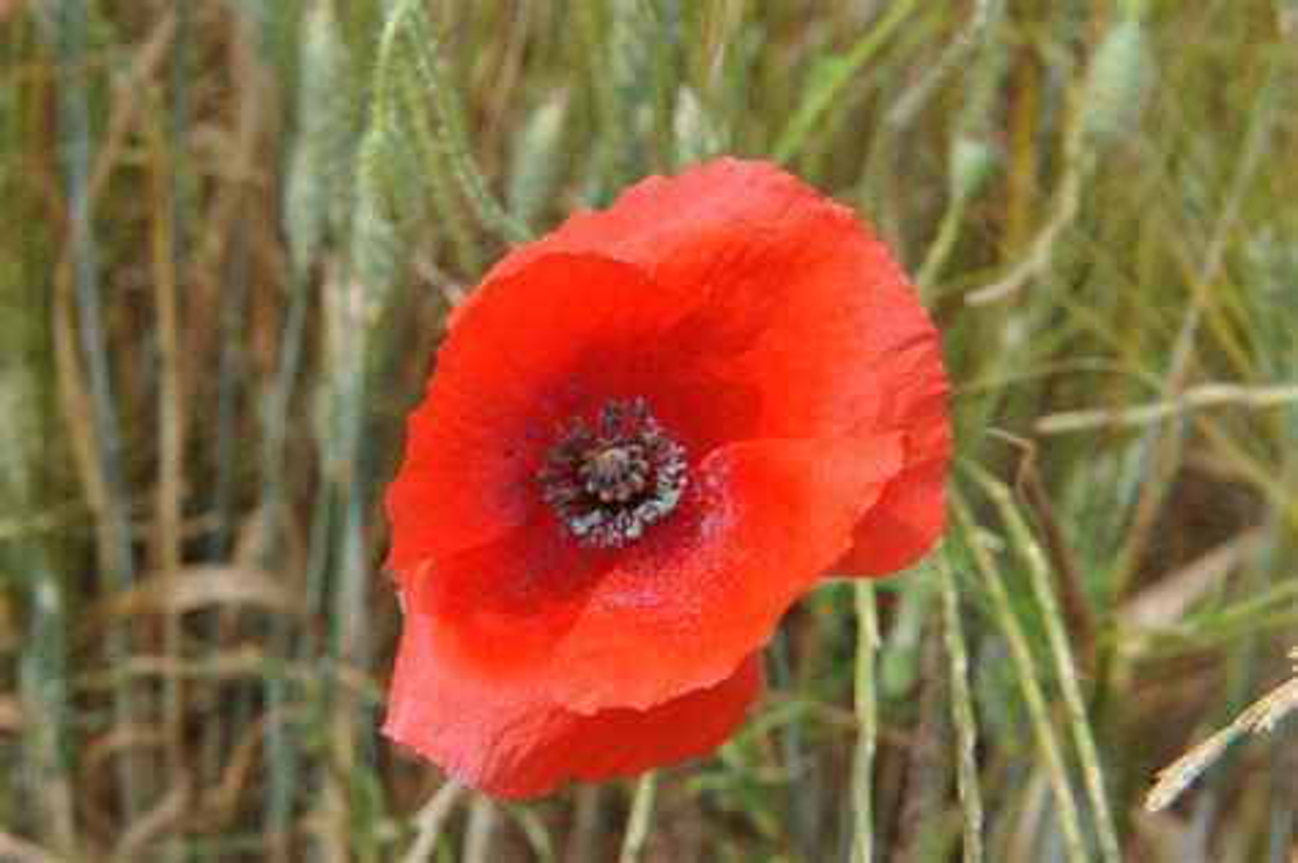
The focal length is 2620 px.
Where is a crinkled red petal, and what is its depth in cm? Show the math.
Location: (658, 579)
Opposite edges: (455, 656), (899, 469)
Apparent span = sqrt((899 - 455)**2 + (656 - 469)**2) = 482 px
Real span ~ 5.1 cm
Distance = focal length * real span / apparent span = 2620 * 5.1 / 482 = 27.7 cm
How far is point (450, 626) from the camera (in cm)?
27.6
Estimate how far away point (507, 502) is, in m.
0.292
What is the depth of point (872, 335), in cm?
27.6
